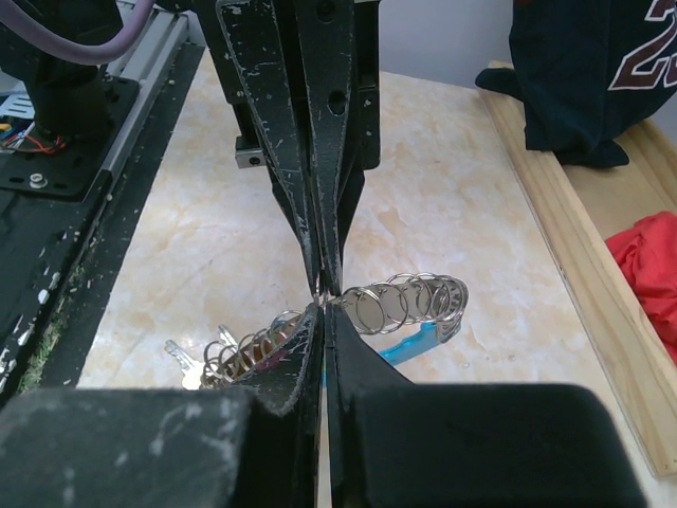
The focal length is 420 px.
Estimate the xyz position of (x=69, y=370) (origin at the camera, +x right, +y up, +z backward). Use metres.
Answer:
(-0.194, -0.082, -0.295)

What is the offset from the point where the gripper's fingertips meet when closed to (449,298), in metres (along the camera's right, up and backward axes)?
(0.055, 0.001, -0.044)

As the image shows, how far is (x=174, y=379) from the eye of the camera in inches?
11.50

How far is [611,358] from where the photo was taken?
0.367m

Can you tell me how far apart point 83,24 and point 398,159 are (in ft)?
1.113

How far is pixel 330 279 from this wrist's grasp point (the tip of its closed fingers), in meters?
0.029

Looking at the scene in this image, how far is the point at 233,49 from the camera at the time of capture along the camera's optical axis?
15.6 centimetres

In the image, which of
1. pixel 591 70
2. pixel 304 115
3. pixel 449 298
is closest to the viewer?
pixel 304 115

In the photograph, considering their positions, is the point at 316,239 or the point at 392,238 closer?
the point at 316,239

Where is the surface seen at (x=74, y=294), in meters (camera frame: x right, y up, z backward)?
(-0.214, -0.030, -0.333)

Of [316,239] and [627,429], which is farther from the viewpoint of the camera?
[627,429]

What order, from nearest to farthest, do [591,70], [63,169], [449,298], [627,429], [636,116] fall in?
[449,298] < [627,429] < [63,169] < [591,70] < [636,116]

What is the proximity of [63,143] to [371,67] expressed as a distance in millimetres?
342

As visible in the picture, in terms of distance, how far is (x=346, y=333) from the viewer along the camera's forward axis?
0.111 metres

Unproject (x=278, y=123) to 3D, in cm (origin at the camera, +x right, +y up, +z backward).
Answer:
(-2.4, 5.4, -16.6)

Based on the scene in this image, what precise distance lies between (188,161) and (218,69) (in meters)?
0.280

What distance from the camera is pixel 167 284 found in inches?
13.35

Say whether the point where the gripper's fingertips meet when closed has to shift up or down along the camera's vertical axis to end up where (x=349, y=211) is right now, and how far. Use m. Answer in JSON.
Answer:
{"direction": "up", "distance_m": 0.044}

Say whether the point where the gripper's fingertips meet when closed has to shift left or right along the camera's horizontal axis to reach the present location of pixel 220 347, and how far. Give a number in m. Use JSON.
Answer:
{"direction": "left", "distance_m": 0.086}

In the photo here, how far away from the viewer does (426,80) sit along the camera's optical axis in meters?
0.661

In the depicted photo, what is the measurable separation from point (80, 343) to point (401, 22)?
2.045ft

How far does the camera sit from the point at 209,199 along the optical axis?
406mm

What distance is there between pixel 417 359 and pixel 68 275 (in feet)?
0.970

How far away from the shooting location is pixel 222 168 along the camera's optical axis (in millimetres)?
437

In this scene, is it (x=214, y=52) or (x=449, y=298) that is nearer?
(x=214, y=52)

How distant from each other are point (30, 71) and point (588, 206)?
0.611m

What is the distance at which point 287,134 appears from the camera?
167 mm
